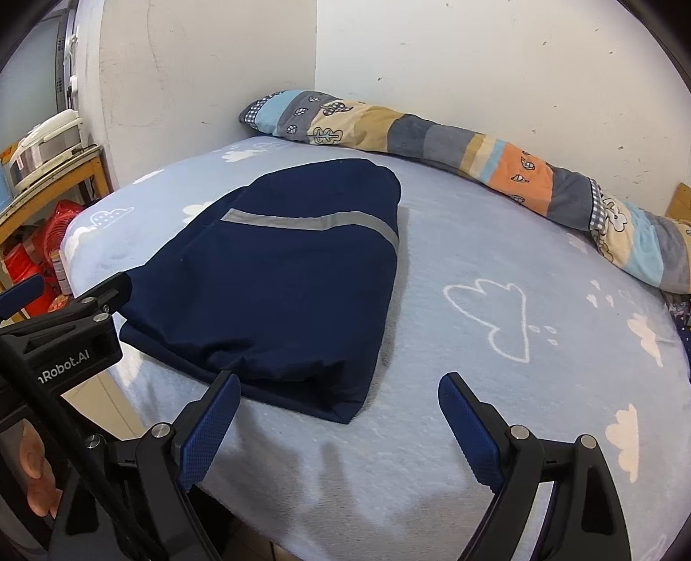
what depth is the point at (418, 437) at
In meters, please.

0.181m

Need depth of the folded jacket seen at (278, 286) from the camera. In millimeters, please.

226mm

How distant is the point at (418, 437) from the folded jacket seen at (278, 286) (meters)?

0.169m

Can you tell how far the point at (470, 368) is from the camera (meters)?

0.229m

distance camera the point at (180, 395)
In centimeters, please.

19.6cm

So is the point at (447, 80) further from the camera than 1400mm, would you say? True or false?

false

